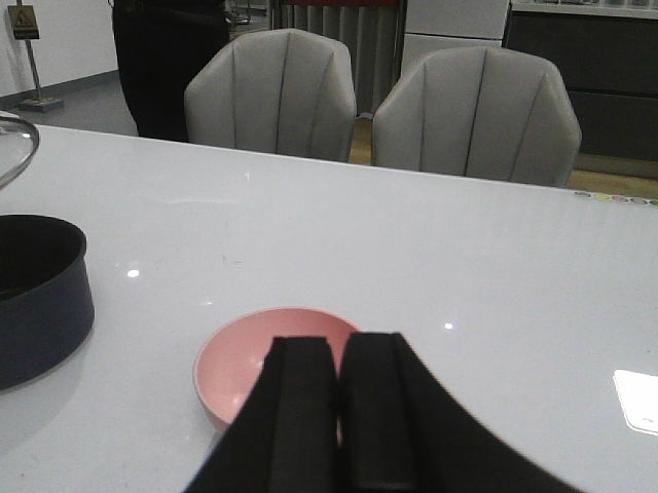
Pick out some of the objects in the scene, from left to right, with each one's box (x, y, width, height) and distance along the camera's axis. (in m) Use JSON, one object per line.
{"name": "black pot", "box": [0, 215, 95, 174], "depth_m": 0.401}
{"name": "gray chair", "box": [184, 29, 172, 132], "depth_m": 1.366}
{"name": "pink bowl", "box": [193, 307, 165, 122], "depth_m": 0.396}
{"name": "gray chair", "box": [372, 47, 209, 139], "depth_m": 1.193}

